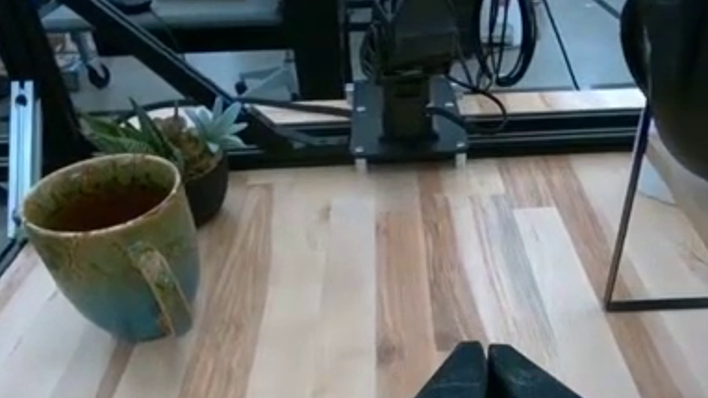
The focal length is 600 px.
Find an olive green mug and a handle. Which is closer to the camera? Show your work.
Olive green mug: pixel (99, 191), depth: about 45.8 cm
Handle: pixel (149, 260), depth: about 38.5 cm
Comparison: 38.5 < 45.8
Closer: handle
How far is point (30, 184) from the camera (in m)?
0.600
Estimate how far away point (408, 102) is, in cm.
67.2
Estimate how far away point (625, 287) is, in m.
0.512
